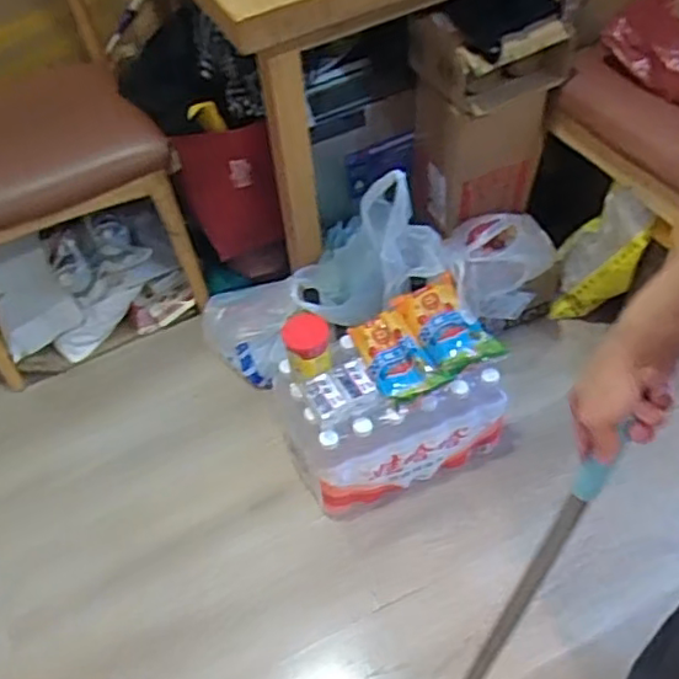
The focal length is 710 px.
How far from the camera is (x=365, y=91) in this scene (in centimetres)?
154.1

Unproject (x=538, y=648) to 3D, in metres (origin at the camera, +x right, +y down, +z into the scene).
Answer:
(0.325, 0.507, 1.158)

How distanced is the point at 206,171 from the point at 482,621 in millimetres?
998

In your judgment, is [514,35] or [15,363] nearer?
[514,35]

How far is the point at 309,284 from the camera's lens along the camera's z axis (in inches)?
56.35

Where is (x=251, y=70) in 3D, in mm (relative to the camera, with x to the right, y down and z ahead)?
(-172, -520, 1401)

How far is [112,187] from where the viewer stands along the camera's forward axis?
139.6 centimetres

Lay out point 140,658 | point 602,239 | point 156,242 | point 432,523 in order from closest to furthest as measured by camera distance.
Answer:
point 140,658 → point 432,523 → point 602,239 → point 156,242

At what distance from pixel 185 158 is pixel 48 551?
815mm

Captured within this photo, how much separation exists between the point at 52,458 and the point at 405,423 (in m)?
0.77

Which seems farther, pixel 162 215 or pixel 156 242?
pixel 156 242

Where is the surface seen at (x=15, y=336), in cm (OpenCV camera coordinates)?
(-74.5, -0.7, 160.9)

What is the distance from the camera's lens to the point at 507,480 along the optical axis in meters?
1.36

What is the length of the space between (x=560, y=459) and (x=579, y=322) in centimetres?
33.7

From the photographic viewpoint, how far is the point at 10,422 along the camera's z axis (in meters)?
1.55

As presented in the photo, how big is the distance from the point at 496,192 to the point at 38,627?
1.22 meters

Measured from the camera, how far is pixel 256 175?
57.63 inches

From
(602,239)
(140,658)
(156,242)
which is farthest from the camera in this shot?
(156,242)

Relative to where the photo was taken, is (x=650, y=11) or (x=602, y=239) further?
(x=602, y=239)

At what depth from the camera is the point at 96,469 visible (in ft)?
4.78

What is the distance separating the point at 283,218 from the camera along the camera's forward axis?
5.172ft

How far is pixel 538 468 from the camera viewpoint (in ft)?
4.49

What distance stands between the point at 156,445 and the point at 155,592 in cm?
32.3
